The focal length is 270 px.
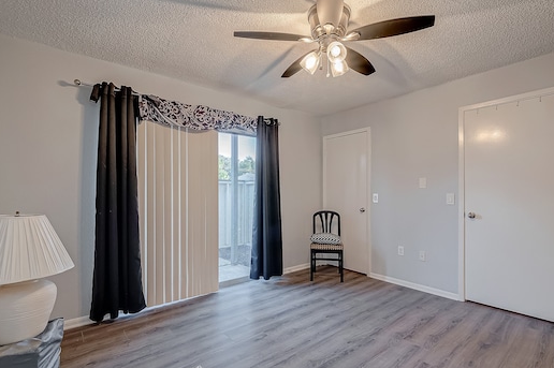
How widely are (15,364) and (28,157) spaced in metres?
1.63

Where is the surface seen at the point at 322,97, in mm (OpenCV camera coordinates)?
(583, -1094, 3474)

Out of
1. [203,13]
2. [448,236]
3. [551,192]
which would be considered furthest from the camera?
[448,236]

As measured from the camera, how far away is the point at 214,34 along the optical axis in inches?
85.7

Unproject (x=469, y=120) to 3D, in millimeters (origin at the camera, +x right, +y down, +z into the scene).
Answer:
(2048, -666, 2854)

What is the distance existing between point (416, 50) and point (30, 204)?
344 centimetres

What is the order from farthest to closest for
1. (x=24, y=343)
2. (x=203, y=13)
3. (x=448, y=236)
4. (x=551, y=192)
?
1. (x=448, y=236)
2. (x=551, y=192)
3. (x=203, y=13)
4. (x=24, y=343)

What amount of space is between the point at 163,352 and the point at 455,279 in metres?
2.95

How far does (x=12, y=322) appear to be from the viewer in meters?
1.36

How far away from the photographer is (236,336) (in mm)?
2198

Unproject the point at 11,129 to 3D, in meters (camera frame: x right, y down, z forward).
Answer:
(-2.07, -0.42, 2.20)

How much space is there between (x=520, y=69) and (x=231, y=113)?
2.95m

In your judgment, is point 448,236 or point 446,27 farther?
point 448,236

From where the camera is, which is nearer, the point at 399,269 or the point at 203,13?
the point at 203,13

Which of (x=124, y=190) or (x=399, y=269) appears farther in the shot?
(x=399, y=269)

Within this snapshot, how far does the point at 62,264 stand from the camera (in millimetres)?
1486

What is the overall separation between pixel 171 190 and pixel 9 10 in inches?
67.3

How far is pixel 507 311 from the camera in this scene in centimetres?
255

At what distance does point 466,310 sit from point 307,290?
1628mm

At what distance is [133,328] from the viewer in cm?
234

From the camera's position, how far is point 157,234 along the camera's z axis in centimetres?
277

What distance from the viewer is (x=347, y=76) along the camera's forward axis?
9.41 ft

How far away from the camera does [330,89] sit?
3225 millimetres
